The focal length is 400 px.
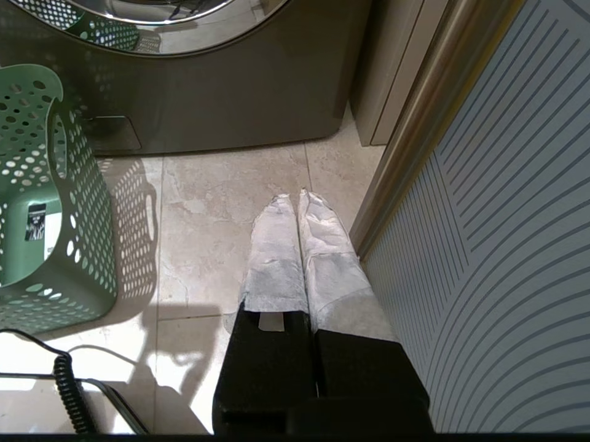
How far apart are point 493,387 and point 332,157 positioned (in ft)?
2.202

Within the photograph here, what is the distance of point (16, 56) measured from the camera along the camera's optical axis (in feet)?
2.085

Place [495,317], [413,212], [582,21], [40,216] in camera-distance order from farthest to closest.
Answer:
1. [40,216]
2. [413,212]
3. [495,317]
4. [582,21]

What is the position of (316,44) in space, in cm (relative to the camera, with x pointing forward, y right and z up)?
(69.4, 3.6, 30.8)

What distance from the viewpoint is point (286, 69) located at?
73.1cm

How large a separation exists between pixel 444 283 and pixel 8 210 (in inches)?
33.63

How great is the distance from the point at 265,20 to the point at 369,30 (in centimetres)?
24.1

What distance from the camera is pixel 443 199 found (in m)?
0.378

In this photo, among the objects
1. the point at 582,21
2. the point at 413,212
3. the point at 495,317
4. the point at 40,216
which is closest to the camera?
the point at 582,21

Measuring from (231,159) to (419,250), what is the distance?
0.575m

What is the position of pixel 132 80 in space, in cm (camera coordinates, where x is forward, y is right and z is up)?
(69.6, -29.5, 25.5)

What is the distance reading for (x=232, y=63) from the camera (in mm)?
696

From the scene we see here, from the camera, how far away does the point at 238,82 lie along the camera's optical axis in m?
0.736

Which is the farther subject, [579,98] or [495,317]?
[495,317]

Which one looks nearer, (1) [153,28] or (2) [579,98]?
(2) [579,98]

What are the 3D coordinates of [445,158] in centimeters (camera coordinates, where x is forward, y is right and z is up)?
(37.1, 13.6, 5.7)

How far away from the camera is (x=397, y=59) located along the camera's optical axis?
2.401 ft

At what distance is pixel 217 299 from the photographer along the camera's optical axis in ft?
2.508

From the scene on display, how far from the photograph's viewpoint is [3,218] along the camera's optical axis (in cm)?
77.8

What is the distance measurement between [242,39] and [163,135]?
292mm

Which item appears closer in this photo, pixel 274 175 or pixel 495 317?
pixel 495 317

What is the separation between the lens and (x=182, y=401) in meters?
0.670

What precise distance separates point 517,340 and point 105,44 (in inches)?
26.65
